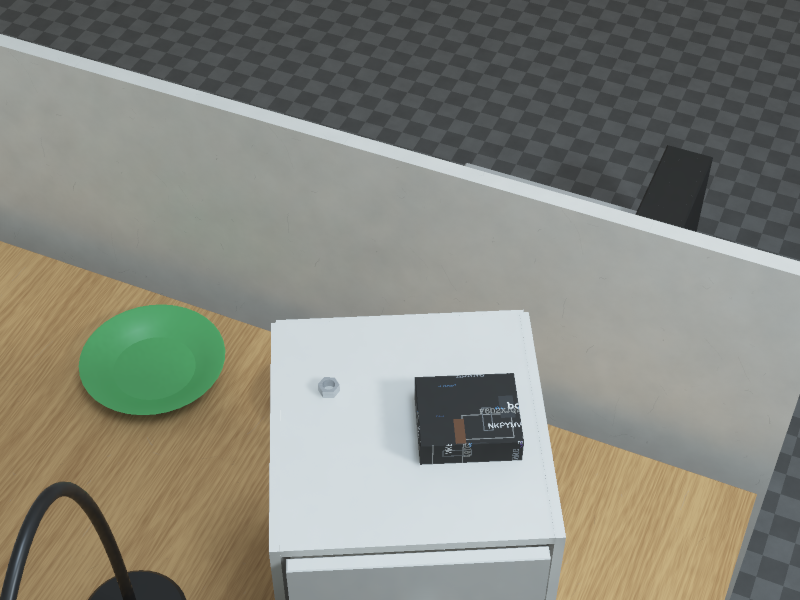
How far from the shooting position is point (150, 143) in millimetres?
1650

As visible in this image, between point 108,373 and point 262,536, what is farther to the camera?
point 108,373

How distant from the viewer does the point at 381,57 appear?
144.92 inches

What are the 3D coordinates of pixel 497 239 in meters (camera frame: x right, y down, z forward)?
(0.109, -0.068, 1.518)

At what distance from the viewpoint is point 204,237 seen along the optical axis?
5.689ft

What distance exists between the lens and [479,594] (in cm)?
108.3

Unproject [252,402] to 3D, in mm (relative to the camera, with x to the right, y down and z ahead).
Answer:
(-181, 126, 1659)

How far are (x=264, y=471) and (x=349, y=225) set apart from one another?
30.6cm

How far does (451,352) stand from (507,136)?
2.332m

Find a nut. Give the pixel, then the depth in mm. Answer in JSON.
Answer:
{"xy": [326, 383], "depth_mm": 1151}

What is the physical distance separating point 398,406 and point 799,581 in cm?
167.6

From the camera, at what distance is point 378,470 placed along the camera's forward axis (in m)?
1.094

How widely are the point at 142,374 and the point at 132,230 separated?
0.213m

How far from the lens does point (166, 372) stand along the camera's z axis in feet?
5.534

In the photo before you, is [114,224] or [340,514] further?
[114,224]

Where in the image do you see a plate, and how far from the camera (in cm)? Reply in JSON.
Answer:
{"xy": [152, 359], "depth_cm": 170.1}

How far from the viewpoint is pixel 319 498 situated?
3.529ft

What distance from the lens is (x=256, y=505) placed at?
5.105 ft

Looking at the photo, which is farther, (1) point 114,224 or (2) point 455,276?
(1) point 114,224
